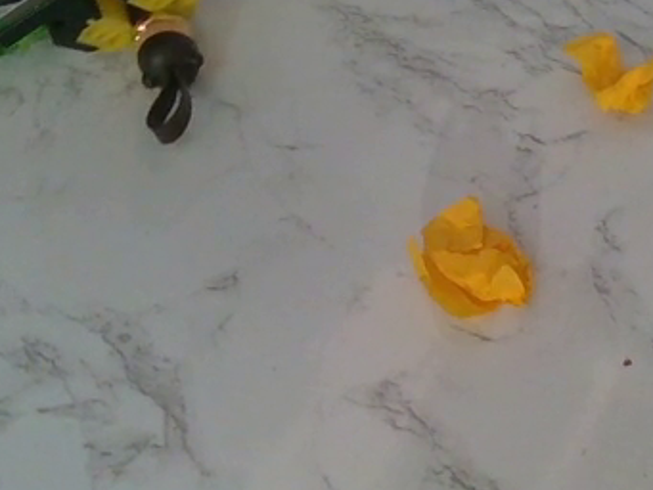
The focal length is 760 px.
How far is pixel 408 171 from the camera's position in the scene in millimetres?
316

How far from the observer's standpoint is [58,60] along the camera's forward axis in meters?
0.425

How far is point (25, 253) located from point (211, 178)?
8.8 cm

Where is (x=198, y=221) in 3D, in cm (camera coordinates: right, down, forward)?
(-5.4, -1.0, 33.3)

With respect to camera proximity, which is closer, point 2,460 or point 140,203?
point 2,460

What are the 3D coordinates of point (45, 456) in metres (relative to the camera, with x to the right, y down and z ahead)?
(-0.103, 0.078, 0.289)

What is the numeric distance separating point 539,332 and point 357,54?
0.564 ft

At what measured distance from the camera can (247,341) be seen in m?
0.291

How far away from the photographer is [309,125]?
347mm

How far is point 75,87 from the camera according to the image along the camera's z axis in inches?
16.08

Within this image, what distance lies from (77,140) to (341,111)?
134mm

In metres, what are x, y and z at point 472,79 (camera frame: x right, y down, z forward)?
(0.066, -0.074, 0.335)

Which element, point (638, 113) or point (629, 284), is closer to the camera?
point (629, 284)

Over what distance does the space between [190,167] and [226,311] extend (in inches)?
3.23

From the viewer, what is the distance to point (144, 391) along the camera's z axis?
29.2cm

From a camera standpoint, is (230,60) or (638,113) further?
(230,60)

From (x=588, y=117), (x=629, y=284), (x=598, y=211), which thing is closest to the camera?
(x=629, y=284)

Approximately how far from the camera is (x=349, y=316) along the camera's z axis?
0.285m

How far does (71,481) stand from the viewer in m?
0.279

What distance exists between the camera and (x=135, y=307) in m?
0.316

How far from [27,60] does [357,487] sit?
31.1 centimetres

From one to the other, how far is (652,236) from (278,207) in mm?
152

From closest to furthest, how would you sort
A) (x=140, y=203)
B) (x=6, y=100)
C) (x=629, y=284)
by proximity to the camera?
(x=629, y=284)
(x=140, y=203)
(x=6, y=100)
